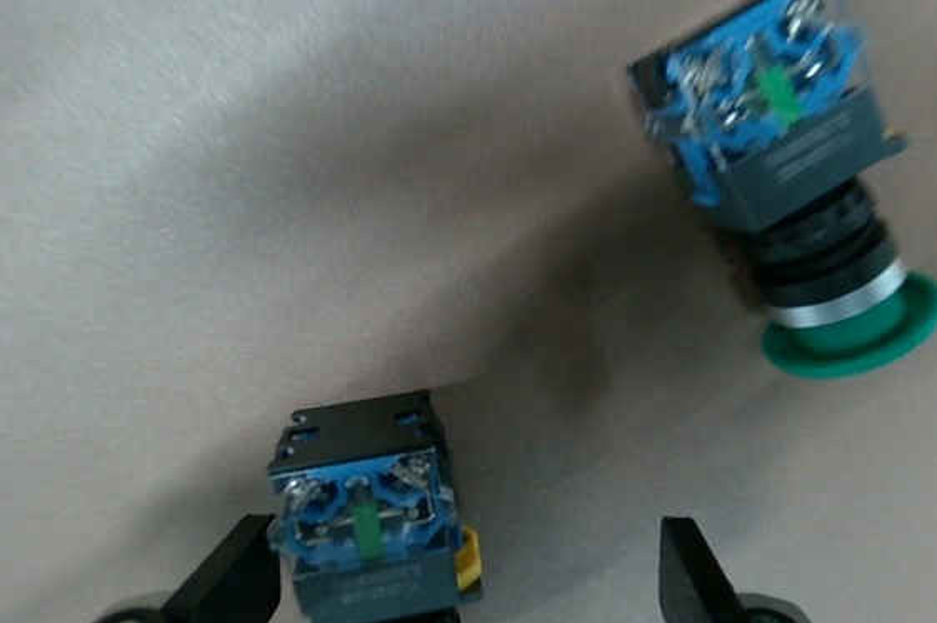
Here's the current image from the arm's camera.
To widen the gap between the red-capped button at (369, 522) and the green-capped button at (789, 164), which way in the picture should the red-capped button at (369, 522) be slid, left or right? left
Is the list [the green-capped button at (789, 164), the red-capped button at (369, 522)] already sorted by image x from largest to smallest, with x growing rightward? yes
